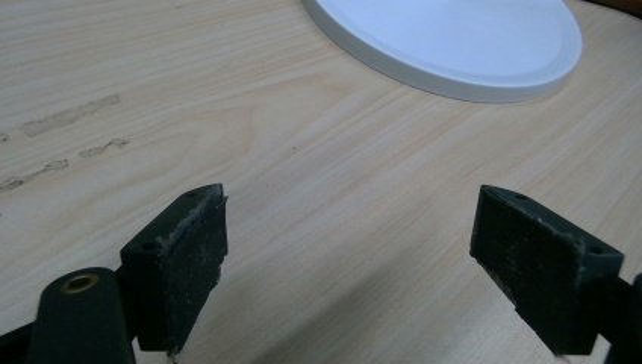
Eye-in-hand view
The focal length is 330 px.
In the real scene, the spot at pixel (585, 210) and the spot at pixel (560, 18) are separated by 16.8 cm, point to point.
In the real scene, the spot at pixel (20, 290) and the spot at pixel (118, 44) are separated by 12.9 cm, point to point.
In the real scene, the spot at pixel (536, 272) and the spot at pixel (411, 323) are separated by 6.1 cm, point to point.
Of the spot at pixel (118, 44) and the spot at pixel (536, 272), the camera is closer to the spot at pixel (536, 272).
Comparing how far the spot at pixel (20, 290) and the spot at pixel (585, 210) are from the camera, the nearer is the spot at pixel (20, 290).
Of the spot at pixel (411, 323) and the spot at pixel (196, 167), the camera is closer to the spot at pixel (411, 323).
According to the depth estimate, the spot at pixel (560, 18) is 24.9 cm from the camera.
